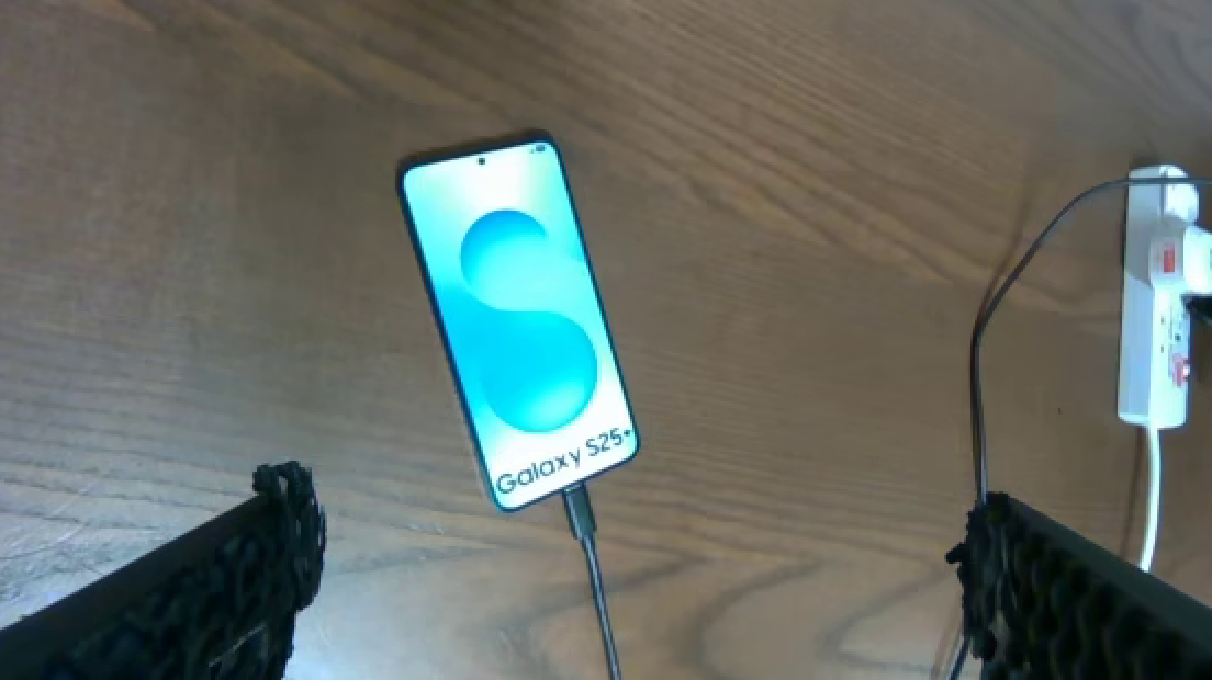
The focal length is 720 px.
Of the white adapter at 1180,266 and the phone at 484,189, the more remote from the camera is the white adapter.
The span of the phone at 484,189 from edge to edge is 7.3 centimeters.
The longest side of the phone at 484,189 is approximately 15.9 centimeters.
